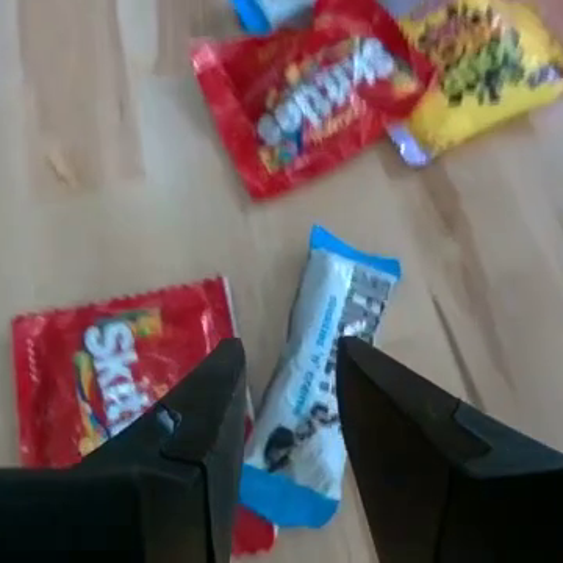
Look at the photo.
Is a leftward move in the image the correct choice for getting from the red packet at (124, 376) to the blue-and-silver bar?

No

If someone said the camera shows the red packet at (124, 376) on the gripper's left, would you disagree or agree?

Agree

